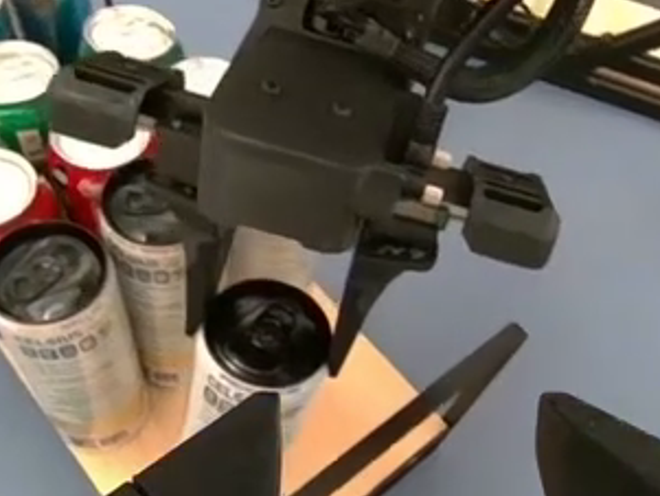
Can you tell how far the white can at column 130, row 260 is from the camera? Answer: 34.5cm from the camera.
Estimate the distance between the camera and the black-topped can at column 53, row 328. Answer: It's about 30.9cm away.
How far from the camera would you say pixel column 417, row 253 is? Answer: 26.7cm from the camera.
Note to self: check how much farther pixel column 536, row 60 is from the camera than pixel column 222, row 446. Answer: It's 15.7cm deeper.
